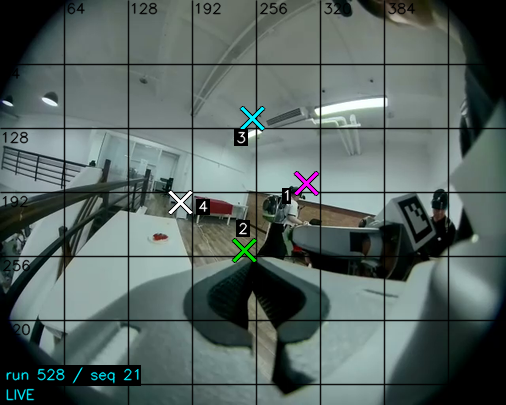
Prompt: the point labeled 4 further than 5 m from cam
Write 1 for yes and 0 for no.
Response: 0

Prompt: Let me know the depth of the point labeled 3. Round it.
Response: roughly 3.1 m

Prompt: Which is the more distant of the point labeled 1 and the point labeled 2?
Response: the point labeled 1

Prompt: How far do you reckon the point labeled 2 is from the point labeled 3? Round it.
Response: roughly 3.6 m

